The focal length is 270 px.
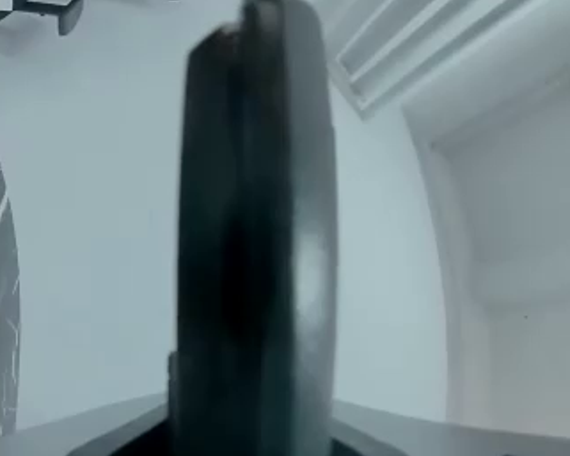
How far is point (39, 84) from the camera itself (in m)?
0.612

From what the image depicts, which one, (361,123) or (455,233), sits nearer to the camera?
(361,123)

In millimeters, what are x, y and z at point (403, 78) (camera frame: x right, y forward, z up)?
(638, 1330, 780)

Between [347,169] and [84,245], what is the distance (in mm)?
1127

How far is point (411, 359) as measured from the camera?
1171mm

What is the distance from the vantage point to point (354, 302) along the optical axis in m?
1.048

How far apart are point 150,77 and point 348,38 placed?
1328 mm

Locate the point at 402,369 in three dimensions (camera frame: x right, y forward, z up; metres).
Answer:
(0.560, 1.117, -0.629)

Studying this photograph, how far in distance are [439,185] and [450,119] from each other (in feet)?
1.841

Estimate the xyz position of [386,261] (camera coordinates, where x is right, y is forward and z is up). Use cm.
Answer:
(47.3, 124.3, -14.9)

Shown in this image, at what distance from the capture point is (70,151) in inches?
24.28

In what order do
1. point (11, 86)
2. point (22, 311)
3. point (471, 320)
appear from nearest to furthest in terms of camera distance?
point (22, 311) → point (11, 86) → point (471, 320)

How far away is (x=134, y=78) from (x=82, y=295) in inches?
30.33

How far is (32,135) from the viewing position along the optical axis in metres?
0.562

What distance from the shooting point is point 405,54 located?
1.329 meters

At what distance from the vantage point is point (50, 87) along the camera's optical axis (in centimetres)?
63.0

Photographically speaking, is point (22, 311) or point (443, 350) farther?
point (443, 350)

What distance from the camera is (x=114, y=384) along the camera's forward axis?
50.4 cm

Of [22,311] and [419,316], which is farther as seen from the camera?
[419,316]

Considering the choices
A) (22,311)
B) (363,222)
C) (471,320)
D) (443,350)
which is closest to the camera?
(22,311)

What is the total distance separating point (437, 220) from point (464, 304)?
68.1 centimetres

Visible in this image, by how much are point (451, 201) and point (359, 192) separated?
1.506m

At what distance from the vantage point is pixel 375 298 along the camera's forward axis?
3.699ft
